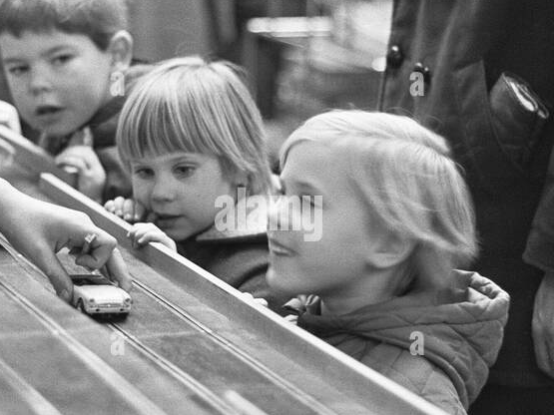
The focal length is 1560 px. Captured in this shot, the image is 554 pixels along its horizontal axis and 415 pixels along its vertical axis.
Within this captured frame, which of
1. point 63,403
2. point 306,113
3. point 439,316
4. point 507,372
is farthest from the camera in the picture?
point 306,113

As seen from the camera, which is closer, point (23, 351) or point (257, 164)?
point (23, 351)

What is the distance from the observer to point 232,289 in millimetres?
2013

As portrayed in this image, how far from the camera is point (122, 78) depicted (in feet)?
10.7

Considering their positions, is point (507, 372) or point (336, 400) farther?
point (507, 372)

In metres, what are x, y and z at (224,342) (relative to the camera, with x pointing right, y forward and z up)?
(-0.06, 1.82, -0.16)

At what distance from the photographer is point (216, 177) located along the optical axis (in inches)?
106

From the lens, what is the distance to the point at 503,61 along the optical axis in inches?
98.4

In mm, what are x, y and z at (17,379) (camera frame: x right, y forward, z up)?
(-254, 1524, -169)

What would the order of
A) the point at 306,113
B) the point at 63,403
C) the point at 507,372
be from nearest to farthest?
the point at 63,403
the point at 507,372
the point at 306,113

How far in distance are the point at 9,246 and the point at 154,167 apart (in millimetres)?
561

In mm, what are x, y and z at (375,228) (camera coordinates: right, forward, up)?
(135, 2136, -29)

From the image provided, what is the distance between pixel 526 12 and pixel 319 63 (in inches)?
160

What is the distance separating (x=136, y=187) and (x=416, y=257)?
72 cm

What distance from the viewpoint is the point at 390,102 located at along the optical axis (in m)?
2.72

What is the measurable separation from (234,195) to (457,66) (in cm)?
47

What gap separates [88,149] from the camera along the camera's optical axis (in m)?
3.18

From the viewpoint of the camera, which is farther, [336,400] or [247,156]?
[247,156]

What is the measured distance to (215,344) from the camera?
71.2 inches

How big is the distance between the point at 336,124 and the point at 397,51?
55 centimetres

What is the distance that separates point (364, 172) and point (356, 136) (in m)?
0.06

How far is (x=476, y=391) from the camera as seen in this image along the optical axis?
2115 millimetres

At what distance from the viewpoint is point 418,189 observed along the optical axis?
2152mm
